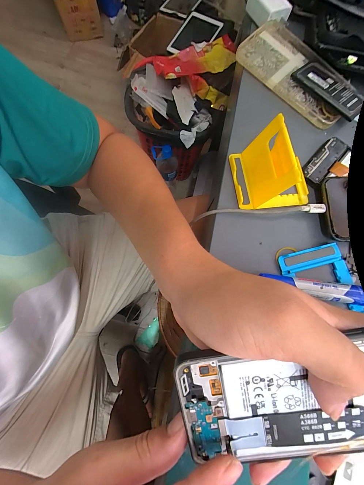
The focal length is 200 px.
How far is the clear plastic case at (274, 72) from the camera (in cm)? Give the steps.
Opposite edges: (250, 34), (339, 117)
Actual size: about 16.1 cm
Size in pixels = sqrt((339 - 250)^2 + (117 - 34)^2) = 122 px
Depth = focal length * actual size / size in pixels = 200 * 16.1 / 122 = 26.4 cm
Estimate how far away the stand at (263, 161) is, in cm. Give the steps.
Opposite edges: (279, 113), (298, 205)
Actual size: about 9.6 cm
Size in pixels = sqrt((298 - 279)^2 + (205 - 113)^2) = 94 px
Depth = focal length * actual size / size in pixels = 200 * 9.6 / 94 = 20.4 cm
